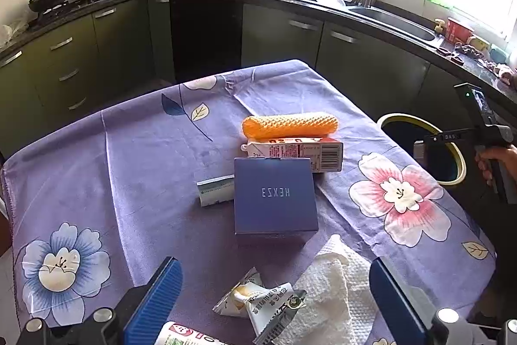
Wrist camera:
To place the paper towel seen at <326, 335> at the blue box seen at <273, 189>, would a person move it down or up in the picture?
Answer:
up
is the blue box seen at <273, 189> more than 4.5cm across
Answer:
yes
